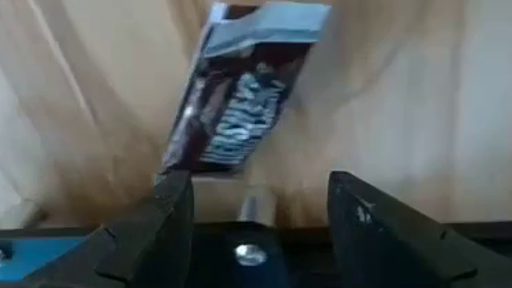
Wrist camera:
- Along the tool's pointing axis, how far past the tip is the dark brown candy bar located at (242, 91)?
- I'd say 2.3 cm.
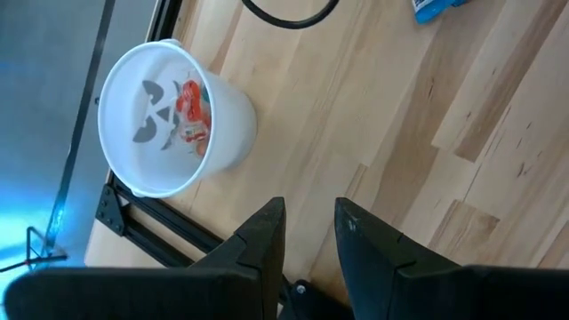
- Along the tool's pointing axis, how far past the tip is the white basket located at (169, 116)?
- I'd say 27.0 cm.
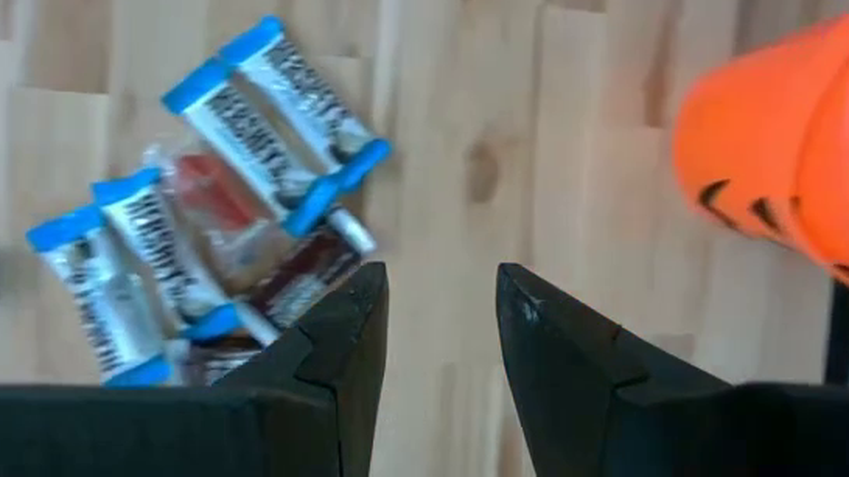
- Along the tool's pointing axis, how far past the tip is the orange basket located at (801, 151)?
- I'd say 10.6 cm.
